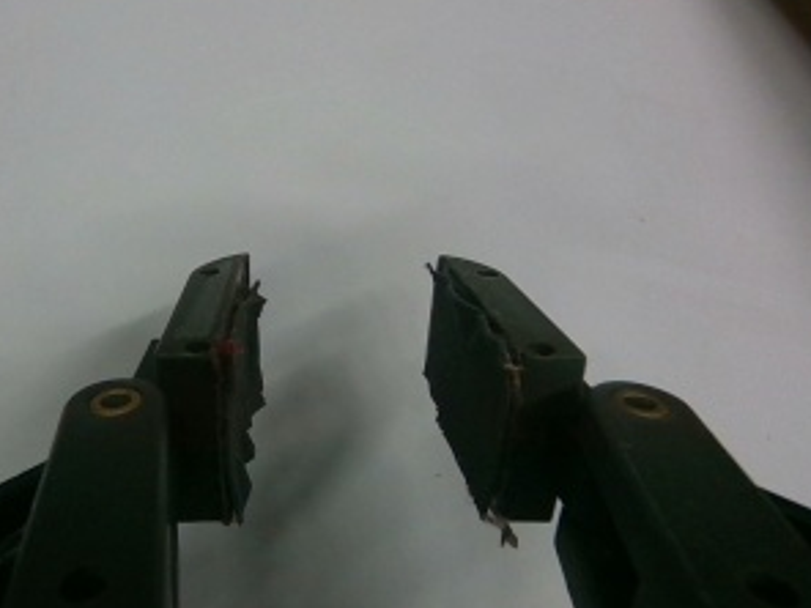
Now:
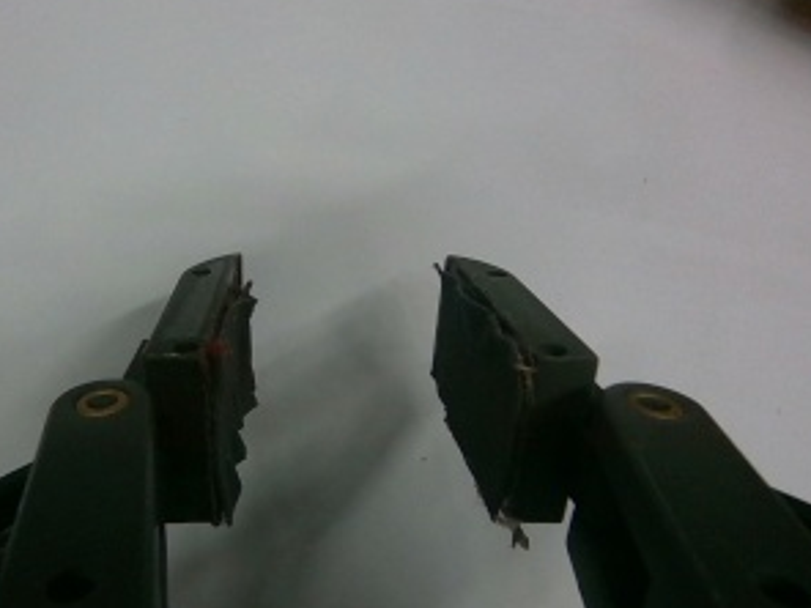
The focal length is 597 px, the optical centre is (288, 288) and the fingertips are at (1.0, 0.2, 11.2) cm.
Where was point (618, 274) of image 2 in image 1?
[615, 306]
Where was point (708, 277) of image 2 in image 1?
[702, 311]
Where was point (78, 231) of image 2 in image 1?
[80, 250]
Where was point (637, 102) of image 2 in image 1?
[635, 147]
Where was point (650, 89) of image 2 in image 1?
[648, 135]
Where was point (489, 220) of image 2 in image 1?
[487, 251]
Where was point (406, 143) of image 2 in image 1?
[407, 178]
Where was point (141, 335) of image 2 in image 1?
[144, 340]
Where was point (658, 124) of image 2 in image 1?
[656, 168]
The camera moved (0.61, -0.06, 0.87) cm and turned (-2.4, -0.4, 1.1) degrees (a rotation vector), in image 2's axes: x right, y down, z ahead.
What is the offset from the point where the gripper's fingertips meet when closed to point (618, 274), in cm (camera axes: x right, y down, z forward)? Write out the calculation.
Same point in image 1: (615, 306)
Lens distortion: small
Without the rotation = (615, 306) rotated by (2.4, 0.4, -1.1) degrees = (620, 275)
Parallax in x = 620 - 618 = 2 px, too small to triangulate
Depth by eye ~ 13.1 cm
Right of the camera = (x - centre x) * depth / focal length = (618 - 288) * 13.1 / 597 = 7.2 cm
Down from the camera = (y - centre y) * depth / focal length = (274 - 288) * 13.1 / 597 = -0.3 cm
Offset = (right, down, depth) - fingertips = (7.2, -0.3, 13.1) - (1.0, 0.2, 11.2) = (6.2, -0.5, 1.9) cm
Would the fingertips close on that exact spot? no
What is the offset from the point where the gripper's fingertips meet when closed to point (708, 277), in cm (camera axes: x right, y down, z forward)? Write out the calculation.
Same point in image 1: (702, 311)
Lens distortion: small
Without the rotation = (702, 311) rotated by (2.4, 0.4, -1.1) degrees = (708, 278)
Parallax in y = 278 - 277 = 1 px, too small to triangulate
Depth by eye ~ 13.2 cm
Right of the camera = (x - centre x) * depth / focal length = (708 - 288) * 13.2 / 597 = 9.3 cm
Down from the camera = (y - centre y) * depth / focal length = (277 - 288) * 13.2 / 597 = -0.2 cm
Offset = (right, down, depth) - fingertips = (9.3, -0.2, 13.2) - (1.0, 0.2, 11.2) = (8.3, -0.4, 2.0) cm
Would the fingertips close on that exact spot? no
